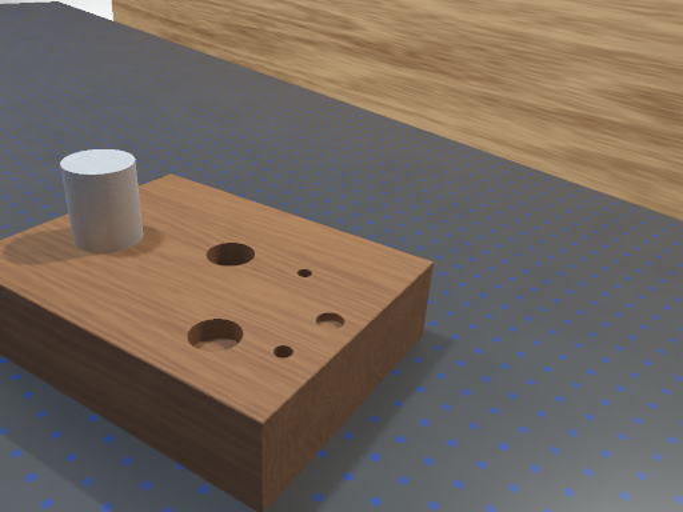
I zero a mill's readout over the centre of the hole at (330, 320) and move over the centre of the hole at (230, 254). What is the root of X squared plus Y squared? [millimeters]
77 mm
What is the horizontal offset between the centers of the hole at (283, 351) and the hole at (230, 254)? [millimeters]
86 mm
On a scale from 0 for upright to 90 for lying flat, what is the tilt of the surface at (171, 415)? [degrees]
0 deg
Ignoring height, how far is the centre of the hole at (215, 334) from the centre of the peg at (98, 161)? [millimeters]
108 mm
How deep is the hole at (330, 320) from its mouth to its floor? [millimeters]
4 mm
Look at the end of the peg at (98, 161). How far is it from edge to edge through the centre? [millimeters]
35 mm
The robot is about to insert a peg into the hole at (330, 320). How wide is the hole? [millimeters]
13 mm
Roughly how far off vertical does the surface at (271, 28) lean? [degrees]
0 deg
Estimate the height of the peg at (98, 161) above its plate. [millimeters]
43 mm
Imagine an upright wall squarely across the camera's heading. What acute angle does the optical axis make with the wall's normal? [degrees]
29 deg
